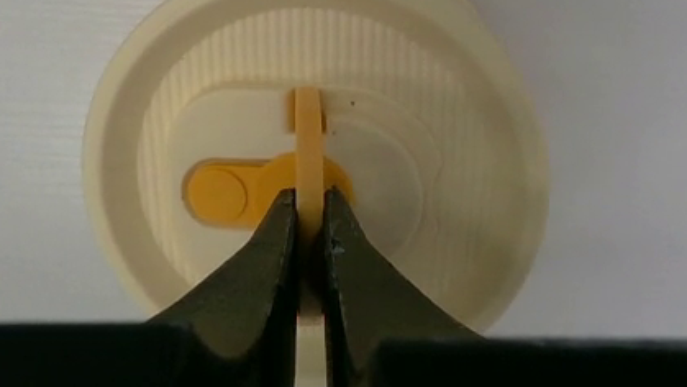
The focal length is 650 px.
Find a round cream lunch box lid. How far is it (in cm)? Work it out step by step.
Location: (433, 136)
Opposite edges: (89, 113), (542, 138)
Apparent span = sqrt((542 - 89)^2 + (138 - 113)^2) = 454 px
Real span ≈ 10.9 cm
Depth = focal length * real span / apparent span = 650 * 10.9 / 454 = 15.6 cm
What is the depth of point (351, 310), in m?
0.083
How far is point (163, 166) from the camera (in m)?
0.160
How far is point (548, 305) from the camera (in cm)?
26.8
